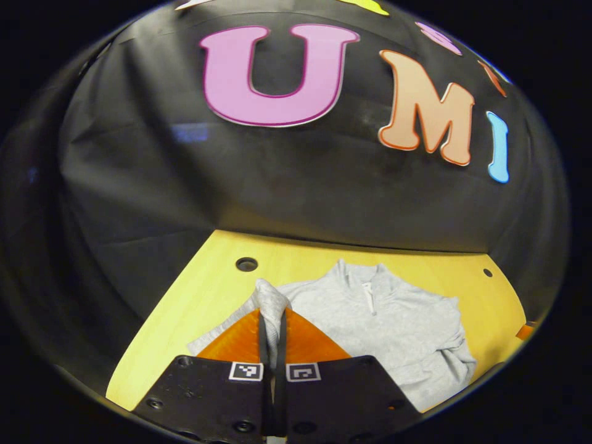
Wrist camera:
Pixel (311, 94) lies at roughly 0.298 m from the camera.
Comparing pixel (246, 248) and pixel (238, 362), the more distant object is pixel (246, 248).
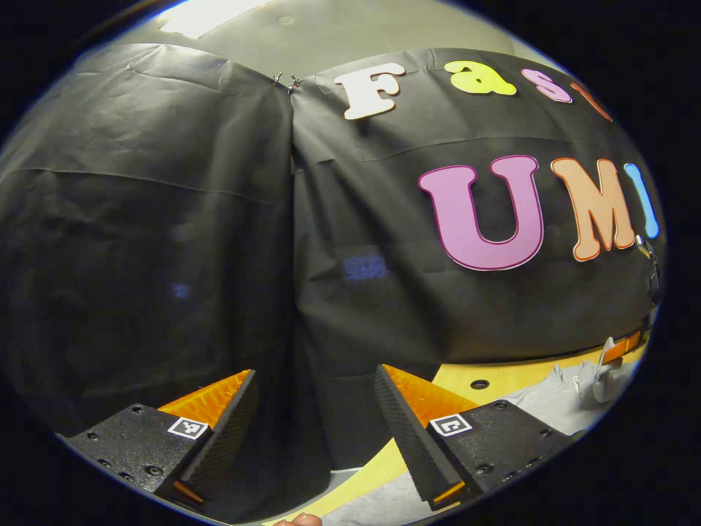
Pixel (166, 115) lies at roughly 0.255 m from the camera.
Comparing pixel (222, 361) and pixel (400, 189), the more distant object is pixel (400, 189).
